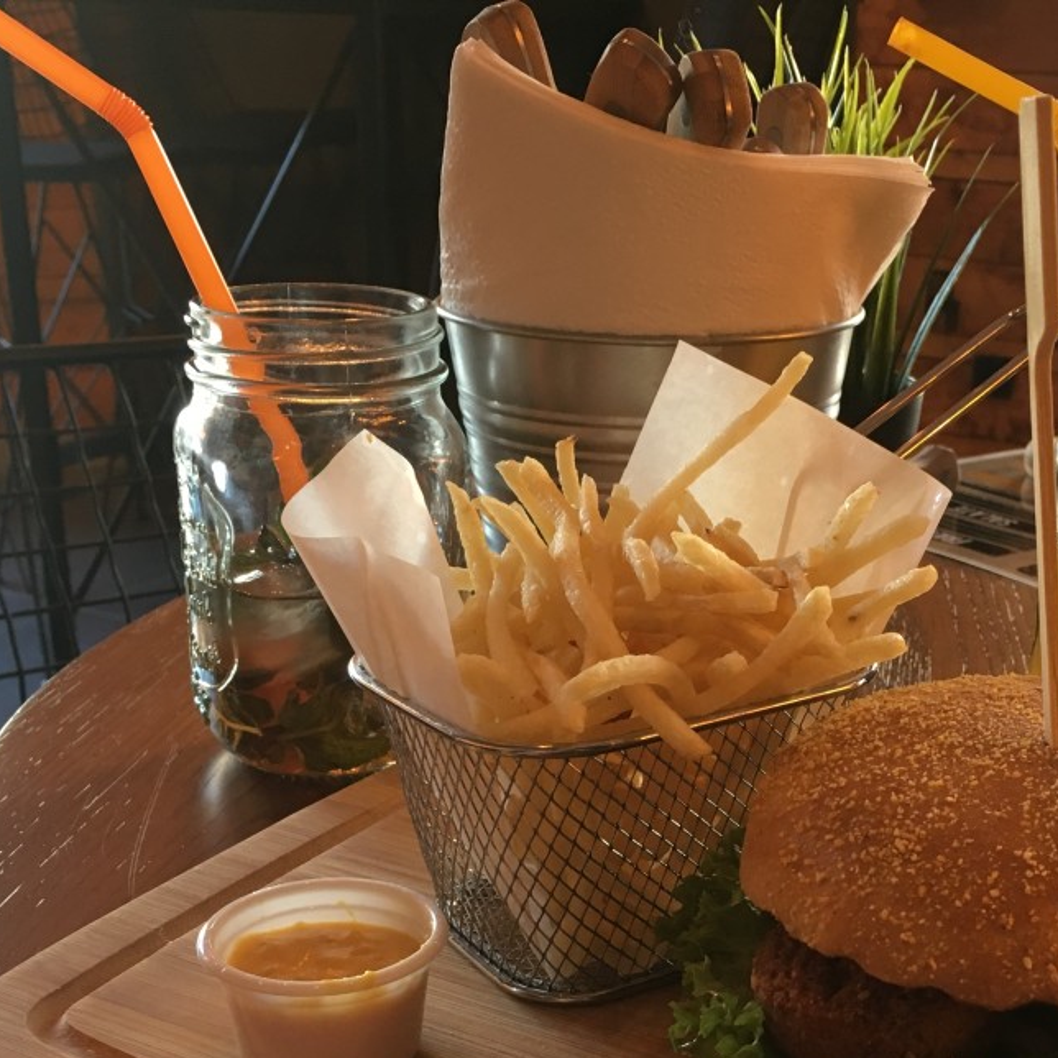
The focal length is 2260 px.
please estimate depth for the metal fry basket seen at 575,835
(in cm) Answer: approximately 46.4 cm
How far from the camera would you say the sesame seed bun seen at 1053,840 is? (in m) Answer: approximately 0.408 m
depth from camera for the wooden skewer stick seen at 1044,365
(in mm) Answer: approximately 411 mm
